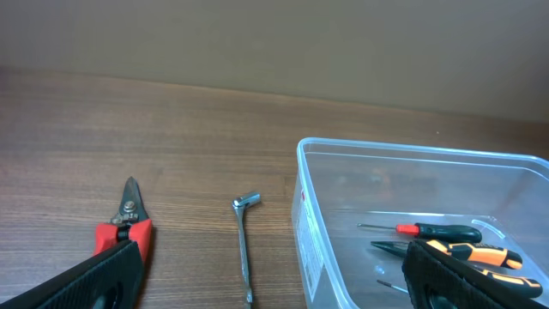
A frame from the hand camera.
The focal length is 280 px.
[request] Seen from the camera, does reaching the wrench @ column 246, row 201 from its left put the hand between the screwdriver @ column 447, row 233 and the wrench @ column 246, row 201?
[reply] no
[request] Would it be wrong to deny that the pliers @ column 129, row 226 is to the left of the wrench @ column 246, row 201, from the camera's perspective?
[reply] yes
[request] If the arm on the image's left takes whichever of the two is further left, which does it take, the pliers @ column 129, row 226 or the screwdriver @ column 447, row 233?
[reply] the pliers
